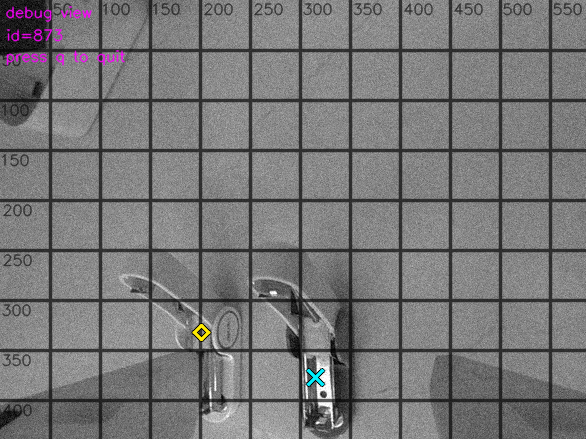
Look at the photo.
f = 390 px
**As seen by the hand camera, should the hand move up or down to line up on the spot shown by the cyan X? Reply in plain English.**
It has to go down to point at the spot shown by the cyan X.

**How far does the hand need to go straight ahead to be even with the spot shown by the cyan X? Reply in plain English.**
Roughly 0.07 m.

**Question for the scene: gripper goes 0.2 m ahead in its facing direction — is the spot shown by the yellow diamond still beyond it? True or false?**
false

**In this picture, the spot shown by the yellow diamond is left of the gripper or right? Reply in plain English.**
From what I can see, left.

